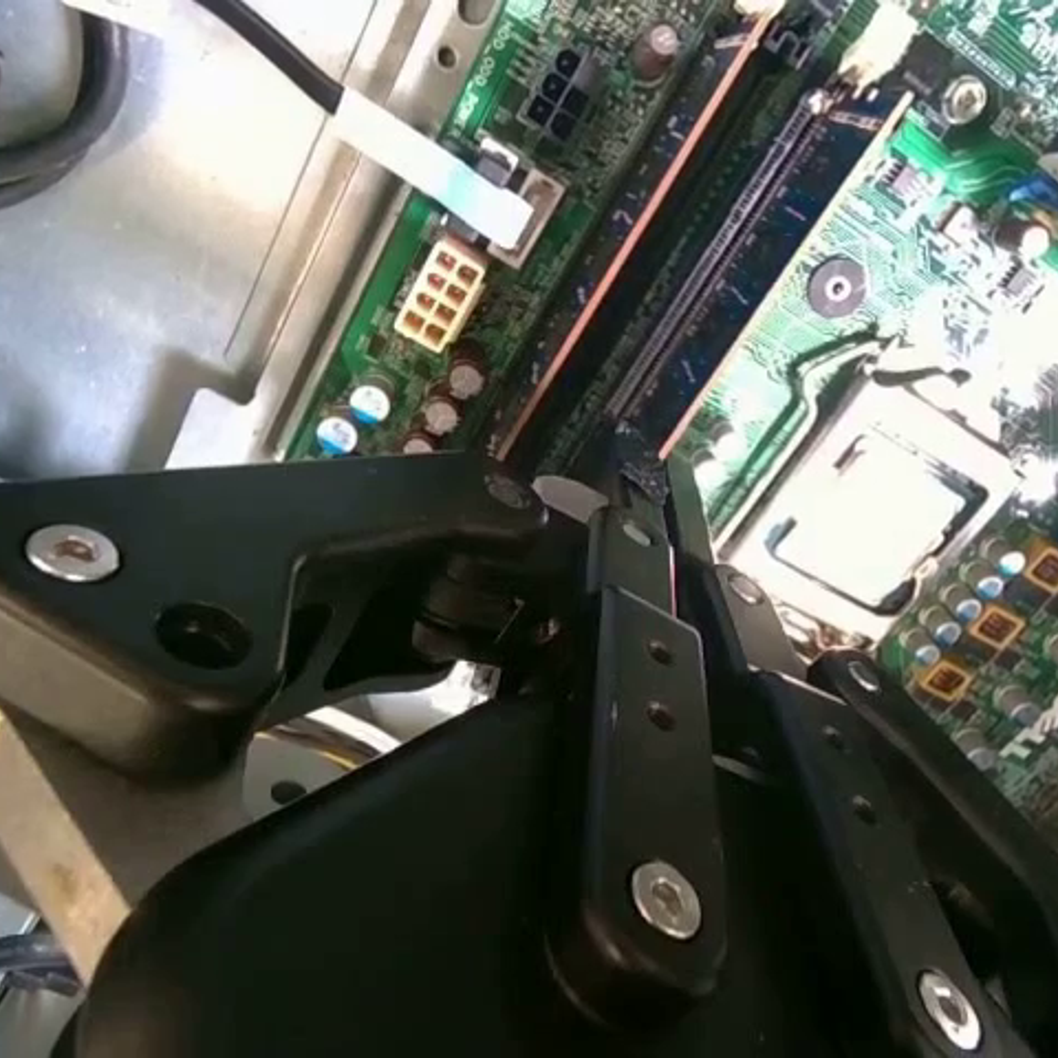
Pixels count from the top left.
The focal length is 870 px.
- If only the left half of the picture were kept, would the part of the motherboard near [911, 265] be cropped out?
A: no
B: yes
- B
- Which way must the camera pan, left or right, for the motherboard near [911, 265] to leave the frame without ever passing the middle?
A: left
B: right
- A
- Swinging the camera right or left would put the square processor socket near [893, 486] farther from the centre of view. Which is it?
A: left
B: right
- A
